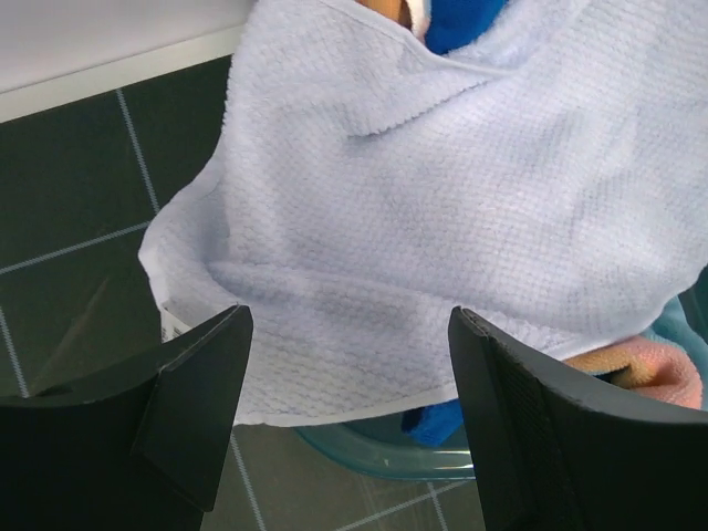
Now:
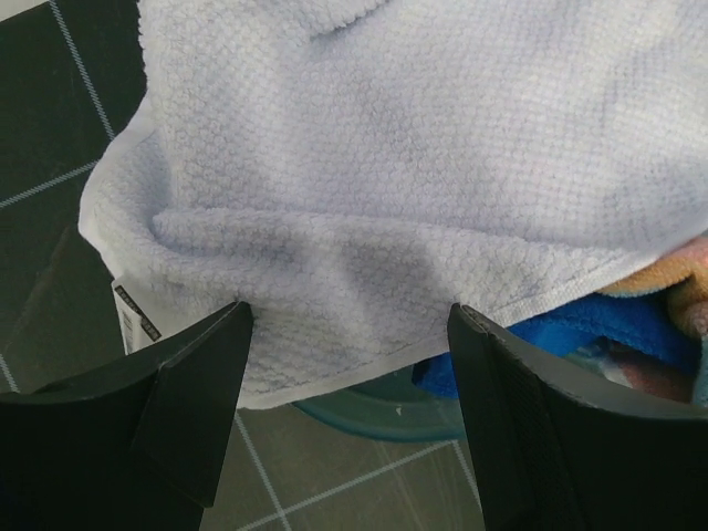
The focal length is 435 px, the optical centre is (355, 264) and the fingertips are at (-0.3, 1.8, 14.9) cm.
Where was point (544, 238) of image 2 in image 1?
[520, 317]
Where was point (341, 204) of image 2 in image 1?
[359, 273]
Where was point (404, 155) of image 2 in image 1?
[414, 241]
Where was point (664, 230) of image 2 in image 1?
[612, 326]
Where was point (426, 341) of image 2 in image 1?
[422, 394]
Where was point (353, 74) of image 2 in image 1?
[380, 171]
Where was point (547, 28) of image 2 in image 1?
[533, 154]
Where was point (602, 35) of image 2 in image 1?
[575, 165]
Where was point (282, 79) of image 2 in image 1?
[323, 166]
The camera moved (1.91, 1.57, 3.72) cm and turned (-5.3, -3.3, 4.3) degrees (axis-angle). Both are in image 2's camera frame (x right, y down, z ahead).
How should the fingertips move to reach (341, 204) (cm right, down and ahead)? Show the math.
In image 1: (359, 273)
Lens distortion: small
Without the rotation = (359, 273) rotated by (5.3, 3.3, -4.3) degrees = (383, 231)
Parallax in x = 383 − 341 = 42 px
Pixels from centre = 383 − 355 = 28 px
Depth = (focal length × move right − pixels from centre × move ahead) / parallax = (435 × 1.91 − 28 × 3.72) / 42 = (830.85 − 104.16) / 42 = 726.69 / 42 = 17.3 cm
Right of the camera = (x − centre x) × depth / focal length = (341 − 355) × 17.3 / 435 = -0.6 cm
Down from the camera = (y − centre y) × depth / focal length = (204 − 264) × 17.3 / 435 = -2.4 cm
Offset = (right, down, depth) − fingertips = (-0.6, -2.4, 17.3) − (-0.3, 1.8, 14.9) = (-0.3, -4.2, 2.4) cm
If I closed now, would that point be between the fingertips? no
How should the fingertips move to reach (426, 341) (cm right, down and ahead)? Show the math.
In image 1: (422, 394)
Lens distortion: small
Without the rotation = (422, 394) rotated by (5.3, 3.3, -4.3) degrees = (454, 346)
Parallax in x = 454 − 426 = 28 px
Pixels from centre = 454 − 355 = 99 px
Depth = (focal length × move right − pixels from centre × move ahead) / parallax = (435 × 1.91 − 99 × 3.72) / 28 = (830.85 − 368.28) / 28 = 462.57 / 28 = 16.5 cm
Right of the camera = (x − centre x) × depth / focal length = (426 − 355) × 16.5 / 435 = 2.7 cm
Down from the camera = (y − centre y) × depth / focal length = (341 − 264) × 16.5 / 435 = 2.9 cm
Offset = (right, down, depth) − fingertips = (2.7, 2.9, 16.5) − (-0.3, 1.8, 14.9) = (3.0, 1.1, 1.6) cm
If I closed now, would that point be between the fingertips? no
